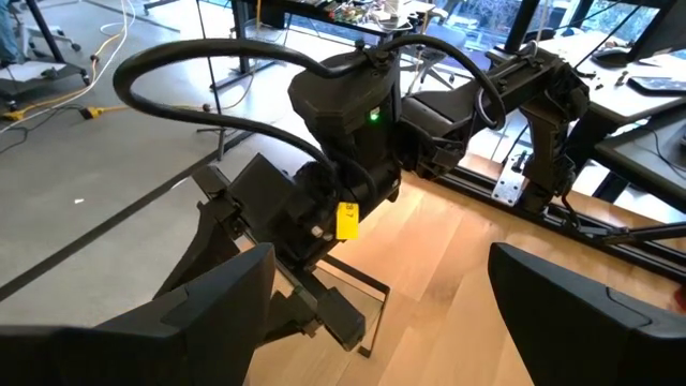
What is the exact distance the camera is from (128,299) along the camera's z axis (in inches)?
55.21

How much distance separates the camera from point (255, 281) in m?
0.090

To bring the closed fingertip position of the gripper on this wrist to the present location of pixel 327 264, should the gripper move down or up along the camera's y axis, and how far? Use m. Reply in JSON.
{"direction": "down", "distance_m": 0.067}

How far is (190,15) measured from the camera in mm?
3878

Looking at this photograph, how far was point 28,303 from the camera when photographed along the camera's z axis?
1355mm

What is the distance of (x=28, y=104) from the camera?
244.9 centimetres

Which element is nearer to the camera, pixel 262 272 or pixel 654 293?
pixel 262 272

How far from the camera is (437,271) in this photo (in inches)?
24.77

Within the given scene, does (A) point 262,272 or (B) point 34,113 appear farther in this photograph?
(B) point 34,113

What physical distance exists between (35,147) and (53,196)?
550 millimetres

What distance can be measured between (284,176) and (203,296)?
5.81 inches

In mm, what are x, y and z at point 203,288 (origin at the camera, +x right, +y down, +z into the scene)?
(-30, 20, 74)

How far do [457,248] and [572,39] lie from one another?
96.2cm

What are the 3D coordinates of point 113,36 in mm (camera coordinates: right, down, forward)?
(-2278, -1559, 3354)

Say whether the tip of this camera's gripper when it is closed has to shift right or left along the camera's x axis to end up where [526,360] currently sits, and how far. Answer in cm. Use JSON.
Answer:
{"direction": "right", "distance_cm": 3.5}

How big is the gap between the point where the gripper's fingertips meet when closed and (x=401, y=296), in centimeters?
50.6

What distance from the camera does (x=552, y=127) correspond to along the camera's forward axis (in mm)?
463

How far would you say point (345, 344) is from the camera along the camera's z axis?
23.0 cm

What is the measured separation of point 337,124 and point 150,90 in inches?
119.76

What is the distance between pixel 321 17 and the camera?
2.122 m

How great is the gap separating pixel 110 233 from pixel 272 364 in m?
1.559

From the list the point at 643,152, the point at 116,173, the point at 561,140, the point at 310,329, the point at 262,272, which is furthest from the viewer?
the point at 116,173

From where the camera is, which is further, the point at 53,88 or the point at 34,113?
the point at 53,88

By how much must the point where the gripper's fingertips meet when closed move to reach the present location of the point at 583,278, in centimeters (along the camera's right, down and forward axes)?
(4.4, 0.0, -3.1)

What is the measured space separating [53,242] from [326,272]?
1768 millimetres

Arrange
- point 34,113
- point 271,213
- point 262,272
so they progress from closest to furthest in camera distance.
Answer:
1. point 262,272
2. point 271,213
3. point 34,113

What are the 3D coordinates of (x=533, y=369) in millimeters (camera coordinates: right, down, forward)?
(46, 42, 84)
